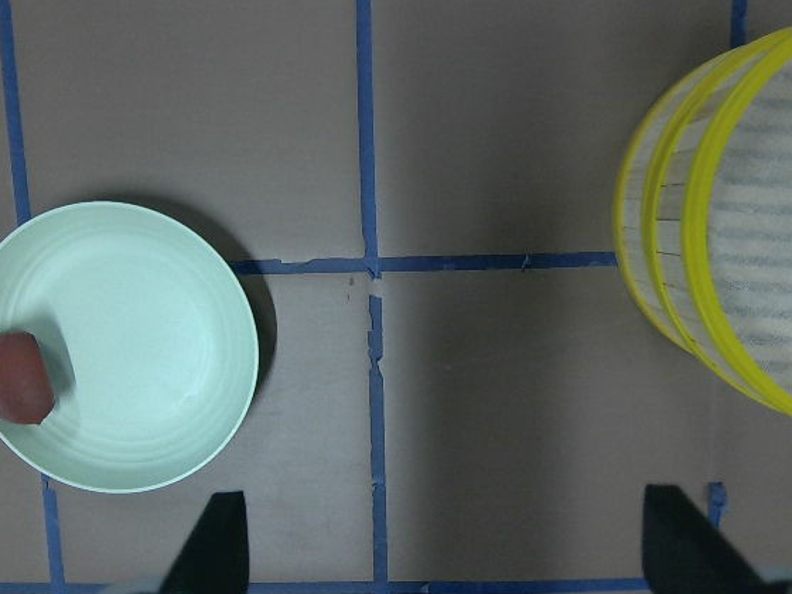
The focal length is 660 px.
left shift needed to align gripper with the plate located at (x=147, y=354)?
Yes
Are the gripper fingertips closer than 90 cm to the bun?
Yes
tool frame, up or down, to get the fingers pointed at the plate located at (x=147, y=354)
Down
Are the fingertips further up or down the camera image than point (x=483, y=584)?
Up
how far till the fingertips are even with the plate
30.0 cm
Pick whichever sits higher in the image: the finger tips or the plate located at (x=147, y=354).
The plate located at (x=147, y=354)
